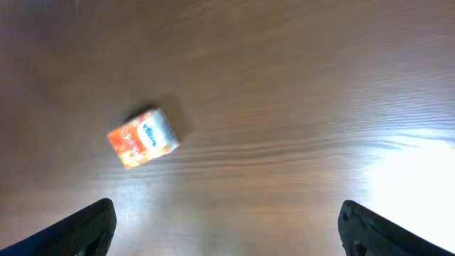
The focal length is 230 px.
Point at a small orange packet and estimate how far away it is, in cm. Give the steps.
Position in the image: (143, 139)
Edge pixels: (118, 154), (169, 125)
Span in the image = √((169 − 118)² + (154 − 125)²) = 59 px
Physical span ≈ 7.6 cm
Depth = focal length × physical span / span in the image = 230 × 7.6 / 59 = 29.6 cm
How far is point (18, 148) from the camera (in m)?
0.400
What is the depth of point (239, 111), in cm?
26.0
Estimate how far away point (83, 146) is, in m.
0.352
